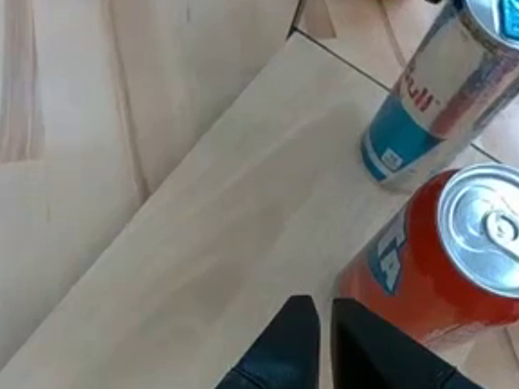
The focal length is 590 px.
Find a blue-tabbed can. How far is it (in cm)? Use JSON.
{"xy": [501, 31], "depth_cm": 24.3}
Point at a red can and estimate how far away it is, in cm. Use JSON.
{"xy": [460, 265], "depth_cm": 21.2}
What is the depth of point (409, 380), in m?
0.073
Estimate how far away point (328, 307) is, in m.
0.326
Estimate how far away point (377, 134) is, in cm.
34.0
